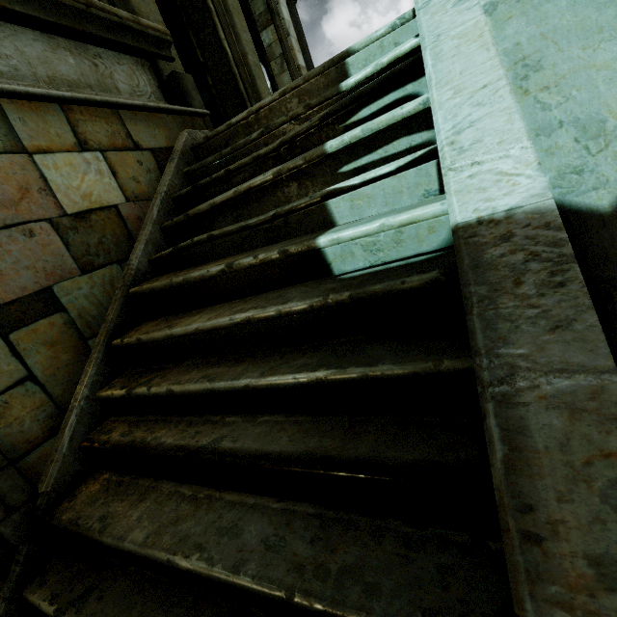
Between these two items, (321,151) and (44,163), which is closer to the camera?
(321,151)

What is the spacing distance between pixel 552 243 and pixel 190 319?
6.26 ft

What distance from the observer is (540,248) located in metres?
1.00

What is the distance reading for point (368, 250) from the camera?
1622 millimetres

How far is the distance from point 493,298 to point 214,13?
6575 millimetres

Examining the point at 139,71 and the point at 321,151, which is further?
the point at 139,71

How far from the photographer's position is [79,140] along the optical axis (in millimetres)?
2457

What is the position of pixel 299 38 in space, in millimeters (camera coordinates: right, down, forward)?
(-288, -8512, 9711)

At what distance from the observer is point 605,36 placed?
1.33 m

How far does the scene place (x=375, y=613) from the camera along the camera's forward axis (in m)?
0.89

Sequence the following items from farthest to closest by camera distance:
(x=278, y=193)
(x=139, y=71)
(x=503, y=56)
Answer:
(x=139, y=71), (x=278, y=193), (x=503, y=56)

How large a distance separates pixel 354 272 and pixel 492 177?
0.73 meters

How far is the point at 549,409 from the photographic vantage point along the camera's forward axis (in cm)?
82

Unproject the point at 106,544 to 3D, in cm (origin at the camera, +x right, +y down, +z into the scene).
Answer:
(-99, 115, 151)

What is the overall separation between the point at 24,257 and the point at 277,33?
8.65 m

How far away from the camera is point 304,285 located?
1.78 m

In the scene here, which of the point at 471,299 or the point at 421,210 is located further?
the point at 421,210

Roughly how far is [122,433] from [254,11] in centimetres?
997

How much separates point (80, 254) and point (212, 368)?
1490 mm

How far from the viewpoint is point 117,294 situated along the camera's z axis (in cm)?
247

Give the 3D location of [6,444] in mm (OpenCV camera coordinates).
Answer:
(-1775, 801, 1812)

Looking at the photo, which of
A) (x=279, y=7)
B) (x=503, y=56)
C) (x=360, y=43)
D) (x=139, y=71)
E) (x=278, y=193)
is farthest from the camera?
(x=279, y=7)

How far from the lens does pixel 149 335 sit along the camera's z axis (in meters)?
2.09
